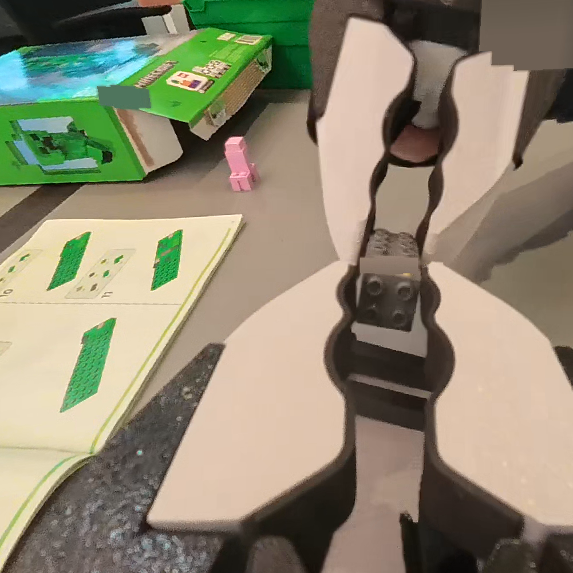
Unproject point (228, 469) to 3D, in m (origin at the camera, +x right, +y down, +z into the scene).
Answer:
(-0.008, 0.028, 0.073)

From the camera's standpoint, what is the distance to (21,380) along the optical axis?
11.71 inches

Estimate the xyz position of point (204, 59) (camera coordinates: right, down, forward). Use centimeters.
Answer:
(-7.2, -22.3, 49.4)

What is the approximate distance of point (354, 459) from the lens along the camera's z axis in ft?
0.24

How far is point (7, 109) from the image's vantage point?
46.4 cm

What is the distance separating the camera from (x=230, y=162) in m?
0.41

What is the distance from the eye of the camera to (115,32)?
3.816ft

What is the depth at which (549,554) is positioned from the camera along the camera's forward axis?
0.180 ft

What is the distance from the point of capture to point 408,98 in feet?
0.54

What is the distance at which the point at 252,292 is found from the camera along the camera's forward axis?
12.21 inches

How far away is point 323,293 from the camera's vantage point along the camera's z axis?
11.2 cm
